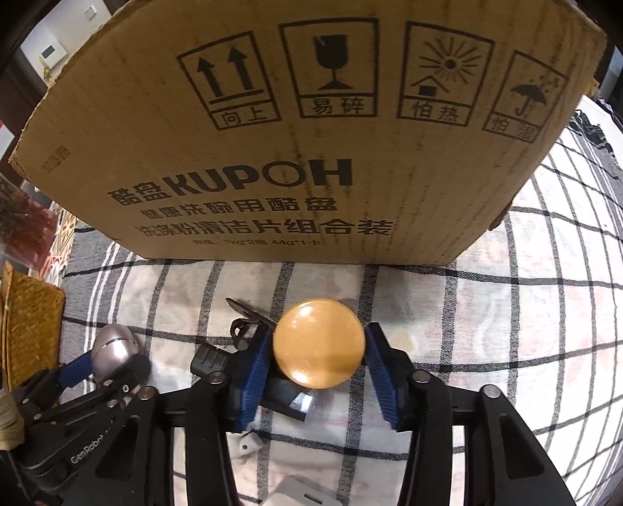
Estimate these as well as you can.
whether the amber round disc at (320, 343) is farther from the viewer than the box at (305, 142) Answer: yes
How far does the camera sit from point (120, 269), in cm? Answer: 18.3 cm
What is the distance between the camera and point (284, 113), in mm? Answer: 48 mm
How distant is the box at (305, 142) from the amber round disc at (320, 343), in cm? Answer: 7.9 cm
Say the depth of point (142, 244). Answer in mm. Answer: 140 mm
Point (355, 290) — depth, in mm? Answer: 143 mm
